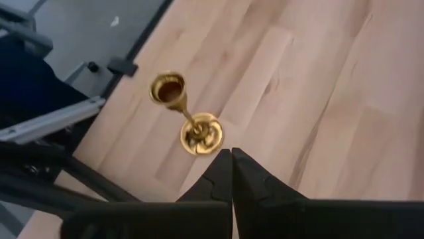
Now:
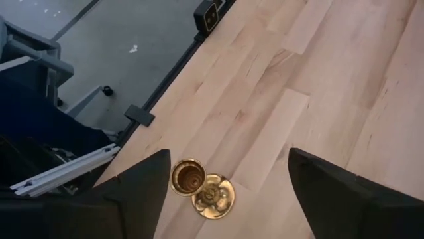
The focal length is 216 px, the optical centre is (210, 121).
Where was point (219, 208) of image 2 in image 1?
[208, 143]
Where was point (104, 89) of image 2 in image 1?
[89, 66]
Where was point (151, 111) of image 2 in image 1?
[134, 62]
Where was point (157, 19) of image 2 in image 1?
out of view
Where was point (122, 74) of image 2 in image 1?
[106, 48]
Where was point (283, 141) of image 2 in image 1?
[269, 76]
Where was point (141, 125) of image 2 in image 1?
[124, 75]
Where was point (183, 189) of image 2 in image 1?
[162, 100]
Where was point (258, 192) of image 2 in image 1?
[246, 126]
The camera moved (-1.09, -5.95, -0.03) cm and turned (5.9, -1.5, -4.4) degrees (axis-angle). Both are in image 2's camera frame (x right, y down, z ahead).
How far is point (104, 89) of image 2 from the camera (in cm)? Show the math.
Match in image 1: (89, 66)
Lens distortion: small
With the camera's turn undone = (89, 66) rotated by (-5.9, 1.5, 4.4) degrees = (102, 81)
Parallax in y = 81 − 89 = -8 px, too small to triangulate
Depth ≈ 148.3 cm
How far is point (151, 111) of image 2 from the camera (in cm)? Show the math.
Match in image 1: (134, 62)
Lens distortion: small
With the camera's turn undone = (134, 62) rotated by (-5.9, 1.5, 4.4) degrees = (146, 80)
Parallax in y = 80 − 111 = -31 px
Pixels from centre = 80 − 121 = -41 px
Depth = (focal length × move down − pixels from centre × move ahead) / parallax = (216 × (-5.95) − (-41) × (-0.03)) / (-31) = (-1285.2 − 1.23) / (-31) = -1286.43 / (-31) = 41.5 cm
